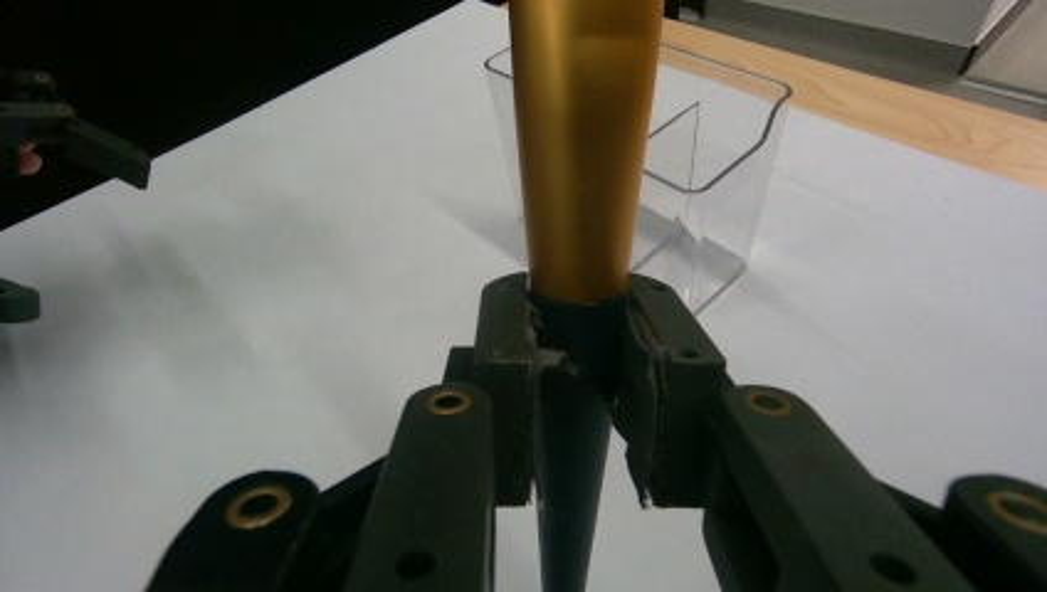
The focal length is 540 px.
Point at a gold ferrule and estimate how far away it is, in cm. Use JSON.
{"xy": [583, 40], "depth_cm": 6.9}
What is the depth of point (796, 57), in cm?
44.1
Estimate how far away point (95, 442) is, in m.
0.279
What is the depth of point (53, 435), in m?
0.286
